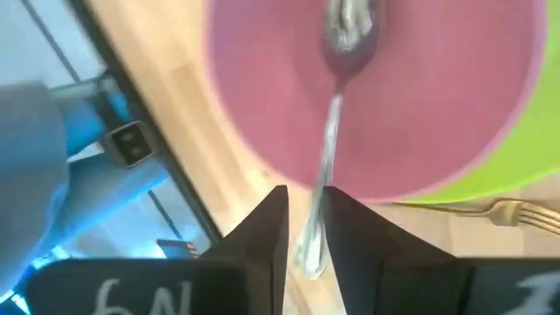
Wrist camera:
Q: With depth held fixed, what translation aligns the gripper with the pink bowl @ <436, 97>? I need it in centimeters.
A: Adjust 7.4 centimeters to the right and 3.3 centimeters up.
Q: How far ahead along the tool axis is the gold fork @ <508, 213> from the TCP? I need it in centimeters.
A: 7.9 centimeters in the pointing direction.
Q: Robot, how far forward along the gripper's pointing direction is the pink bowl @ <436, 97> from your fingertips? I need it in centimeters.
A: 5.7 centimeters ahead.
Q: How far is the silver spoon @ <351, 21> from where the picture was taken? I need it in centimeters.
A: The camera is 16.8 centimeters from the silver spoon @ <351, 21>.
Q: How far left or right of the fingertips is the silver spoon @ <351, 21>? I need it in centimeters.
A: For the silver spoon @ <351, 21>: 3.3 centimeters to the right.
Q: How far apart sideways are the gripper tips and the gold fork @ <508, 213>, and in what direction? I need it in centimeters.
A: Should be 15.6 centimeters to the right.
